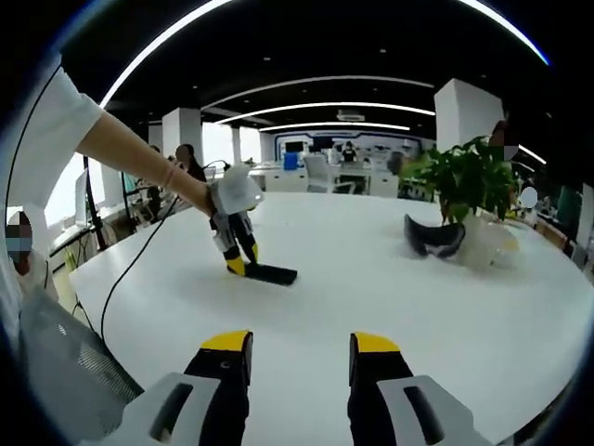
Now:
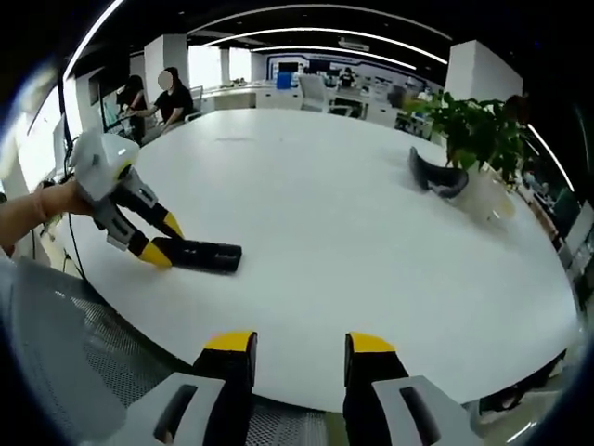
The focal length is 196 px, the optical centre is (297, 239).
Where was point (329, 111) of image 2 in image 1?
[333, 190]
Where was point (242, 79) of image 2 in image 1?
[251, 159]
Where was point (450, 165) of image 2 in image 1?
[446, 222]
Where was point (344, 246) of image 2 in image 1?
[339, 324]
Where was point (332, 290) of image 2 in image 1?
[325, 365]
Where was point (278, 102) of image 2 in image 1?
[286, 184]
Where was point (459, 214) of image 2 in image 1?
[461, 269]
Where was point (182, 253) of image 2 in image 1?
moved
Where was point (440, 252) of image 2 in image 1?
[440, 313]
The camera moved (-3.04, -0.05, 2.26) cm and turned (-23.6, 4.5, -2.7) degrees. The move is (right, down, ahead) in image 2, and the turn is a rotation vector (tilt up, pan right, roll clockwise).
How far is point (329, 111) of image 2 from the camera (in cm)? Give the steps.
In image 1: (333, 190)
Lens distortion: too large to triangulate
Estimated depth ≈ 170.8 cm
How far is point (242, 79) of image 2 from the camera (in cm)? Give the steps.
In image 1: (251, 159)
Lens distortion: too large to triangulate
Estimated depth ≈ 367.5 cm
